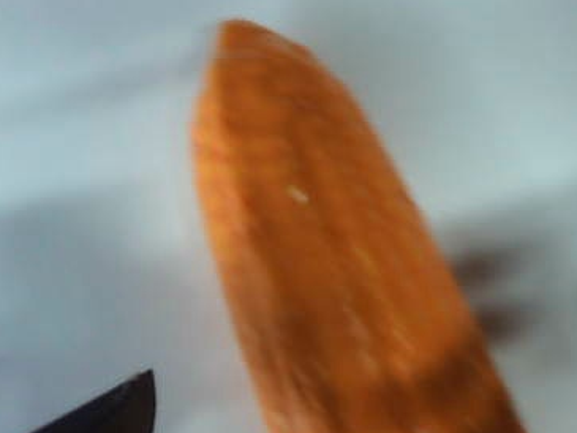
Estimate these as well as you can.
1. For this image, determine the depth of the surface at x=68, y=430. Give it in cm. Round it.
It's about 11cm away.
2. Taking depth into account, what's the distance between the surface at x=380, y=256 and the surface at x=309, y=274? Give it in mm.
14mm or so.
